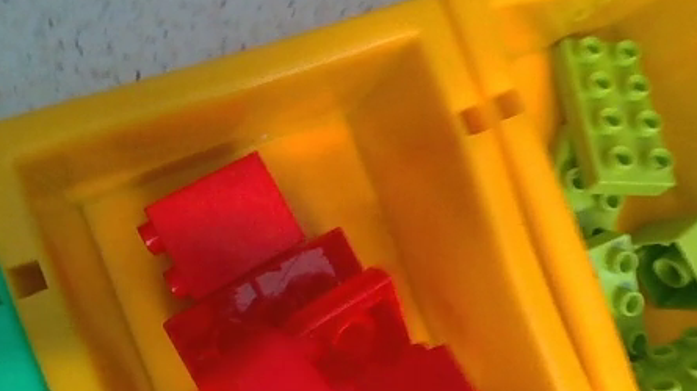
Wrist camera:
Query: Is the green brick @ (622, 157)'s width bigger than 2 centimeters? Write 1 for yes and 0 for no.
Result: 1
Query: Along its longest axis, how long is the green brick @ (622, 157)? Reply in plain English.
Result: I make the green brick @ (622, 157) about 6.4 centimeters.
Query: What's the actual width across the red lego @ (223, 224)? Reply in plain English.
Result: Approximately 3.7 centimeters.
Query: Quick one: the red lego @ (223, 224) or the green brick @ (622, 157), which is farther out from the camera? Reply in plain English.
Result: The green brick, by depth.
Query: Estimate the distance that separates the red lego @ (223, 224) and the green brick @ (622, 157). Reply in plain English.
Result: I get 14.4 centimeters.
